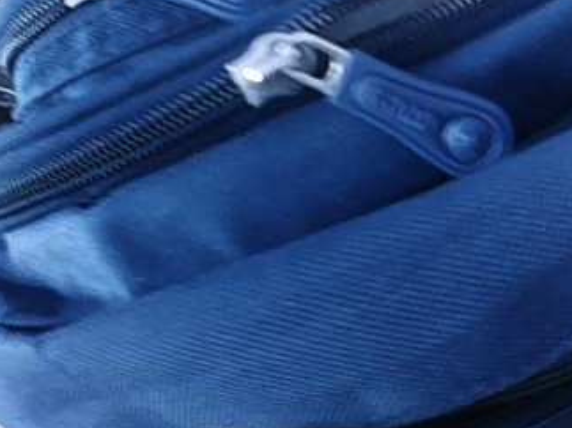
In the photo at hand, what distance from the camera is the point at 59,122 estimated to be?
0.371 feet

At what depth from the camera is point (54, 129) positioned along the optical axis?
0.114 metres

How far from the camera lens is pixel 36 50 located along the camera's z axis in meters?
0.114

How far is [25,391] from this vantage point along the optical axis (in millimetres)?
121

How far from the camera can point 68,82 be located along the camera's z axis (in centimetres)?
11.3

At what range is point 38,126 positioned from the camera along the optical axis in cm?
11.5
